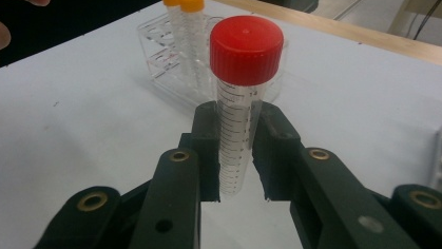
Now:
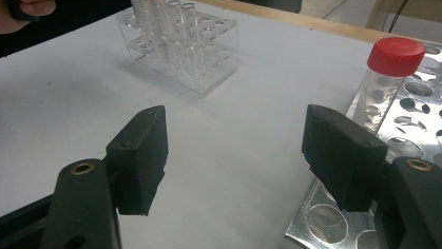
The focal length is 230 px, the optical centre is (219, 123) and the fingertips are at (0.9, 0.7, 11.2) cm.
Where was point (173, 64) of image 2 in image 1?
[204, 89]
